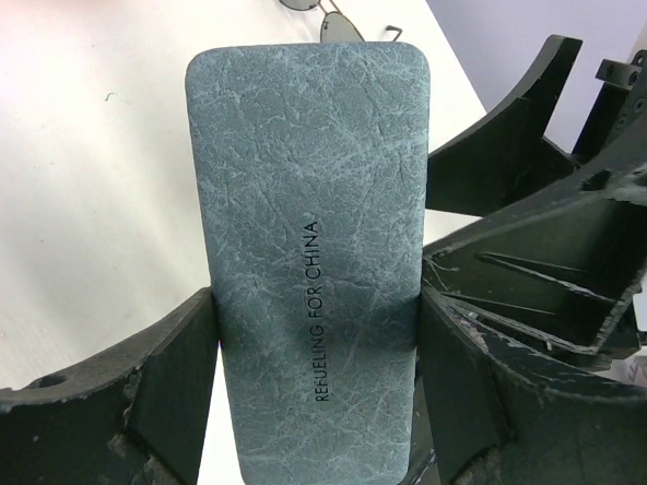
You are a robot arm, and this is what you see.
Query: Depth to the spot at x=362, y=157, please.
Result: about 4.6 in
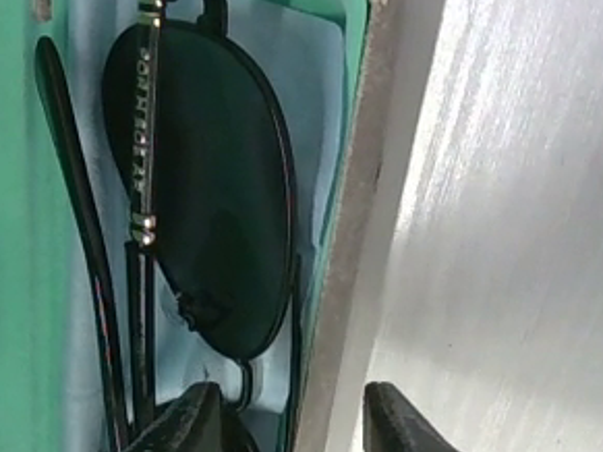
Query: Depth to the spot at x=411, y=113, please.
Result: about 5.8 in
